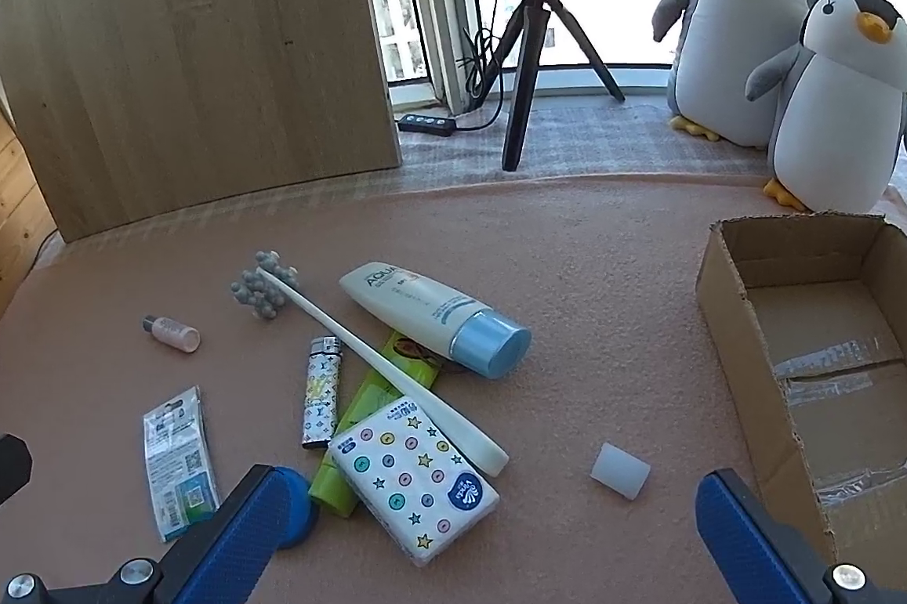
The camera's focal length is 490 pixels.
Query: Horizontally in the photo, is the path from the green tube seen at <329, 489> to the cardboard box seen at <869, 407> to the right or to the left?
Result: right
Query: Taking the cardboard box seen at <869, 407> as the reference point, is the big white lotion tube seen at <442, 319> to the right or to the left in the picture?
Result: left
Query: If the robot picked up the green tube seen at <329, 489>, which way would it have to carry it in the image to reach the big white lotion tube seen at <442, 319>, down or up?
Result: up
